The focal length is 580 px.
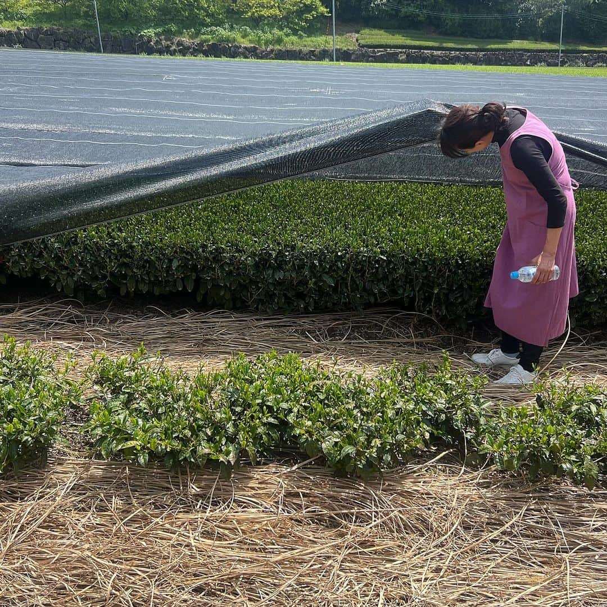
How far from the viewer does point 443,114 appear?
2.93m

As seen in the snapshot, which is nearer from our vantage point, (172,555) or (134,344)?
(172,555)

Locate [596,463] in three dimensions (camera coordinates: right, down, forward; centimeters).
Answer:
(115, 63, 228)

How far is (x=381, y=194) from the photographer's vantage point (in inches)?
166

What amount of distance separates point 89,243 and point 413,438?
231 cm

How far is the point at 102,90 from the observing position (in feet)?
28.1

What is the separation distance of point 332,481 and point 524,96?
323 inches

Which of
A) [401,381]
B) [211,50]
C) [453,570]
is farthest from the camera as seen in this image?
[211,50]

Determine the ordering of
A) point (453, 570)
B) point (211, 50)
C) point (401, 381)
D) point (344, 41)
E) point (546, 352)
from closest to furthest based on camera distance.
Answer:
point (453, 570), point (401, 381), point (546, 352), point (211, 50), point (344, 41)

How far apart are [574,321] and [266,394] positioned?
1.99 m

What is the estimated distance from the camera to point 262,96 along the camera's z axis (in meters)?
8.73

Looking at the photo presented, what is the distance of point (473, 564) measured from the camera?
203cm

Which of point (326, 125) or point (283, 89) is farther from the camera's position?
point (283, 89)

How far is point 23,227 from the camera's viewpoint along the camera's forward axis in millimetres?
3225

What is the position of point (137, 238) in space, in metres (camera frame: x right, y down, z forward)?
(-1.01, -0.40, 3.54)

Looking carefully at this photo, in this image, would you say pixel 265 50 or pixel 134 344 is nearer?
pixel 134 344

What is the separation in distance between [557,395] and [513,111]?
1280 millimetres

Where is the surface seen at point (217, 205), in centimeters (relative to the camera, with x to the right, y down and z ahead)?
(-60, -68, 405)

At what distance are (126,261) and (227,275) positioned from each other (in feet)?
2.05

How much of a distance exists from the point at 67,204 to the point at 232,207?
1.18m

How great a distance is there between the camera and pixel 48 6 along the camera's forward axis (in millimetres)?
27391

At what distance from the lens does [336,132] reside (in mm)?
3025

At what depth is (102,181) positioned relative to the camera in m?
3.13
